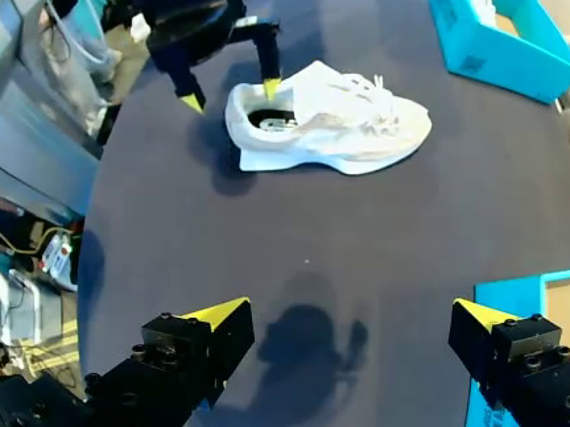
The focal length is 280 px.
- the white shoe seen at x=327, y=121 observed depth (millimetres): 296
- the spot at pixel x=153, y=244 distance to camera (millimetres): 386
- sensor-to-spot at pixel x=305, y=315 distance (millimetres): 341
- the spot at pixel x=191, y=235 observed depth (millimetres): 383
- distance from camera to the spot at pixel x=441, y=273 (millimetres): 335
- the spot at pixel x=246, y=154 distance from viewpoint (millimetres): 373
